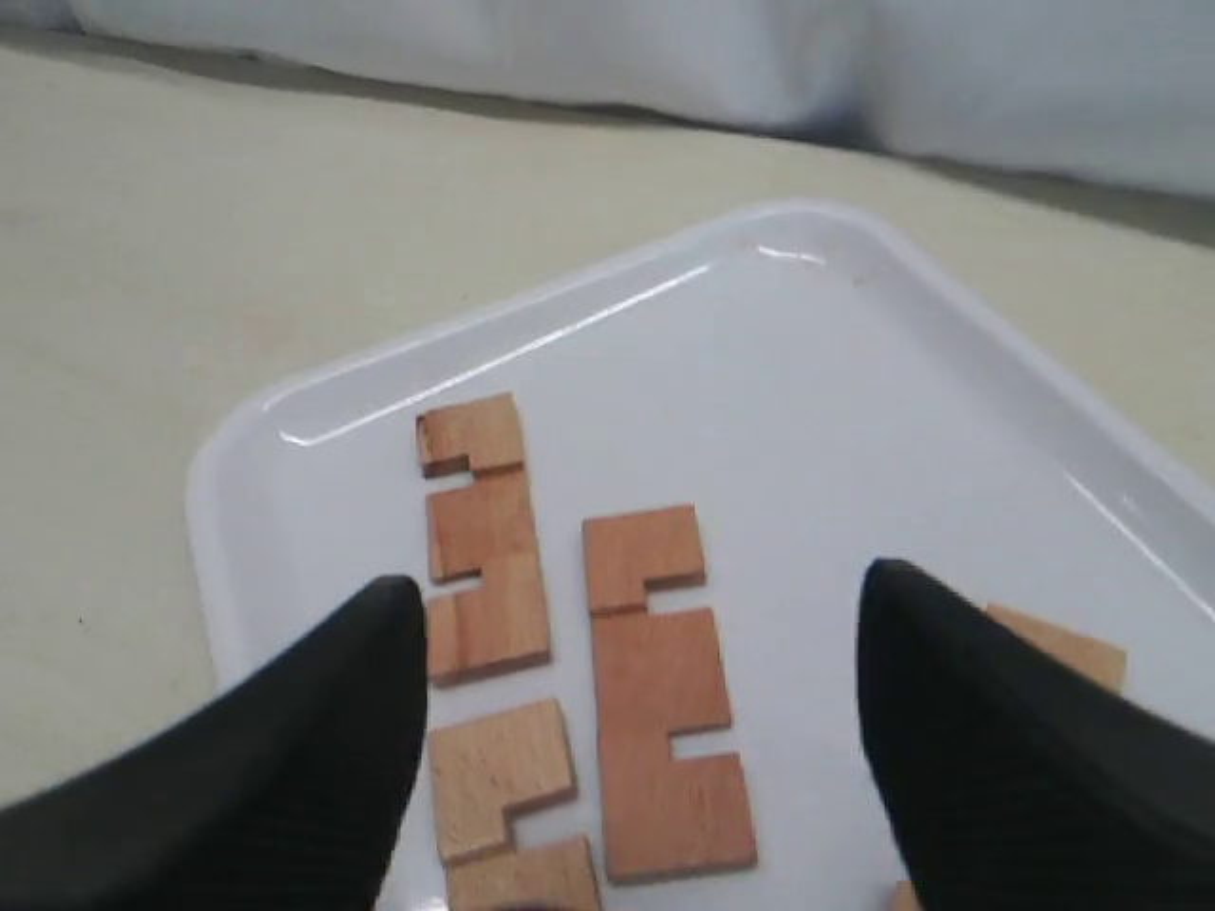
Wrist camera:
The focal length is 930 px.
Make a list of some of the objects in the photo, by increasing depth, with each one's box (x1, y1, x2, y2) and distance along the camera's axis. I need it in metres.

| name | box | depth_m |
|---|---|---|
| wooden puzzle piece | [429, 700, 577, 865] | 0.178 |
| wooden puzzle piece | [592, 609, 757, 884] | 0.187 |
| wooden puzzle piece | [427, 552, 551, 687] | 0.197 |
| wooden puzzle piece | [583, 505, 706, 615] | 0.206 |
| wooden puzzle piece | [427, 471, 539, 583] | 0.218 |
| wooden puzzle piece | [416, 393, 524, 478] | 0.234 |
| white plastic tray | [188, 203, 1215, 911] | 0.235 |
| white fabric | [0, 0, 1215, 195] | 0.253 |

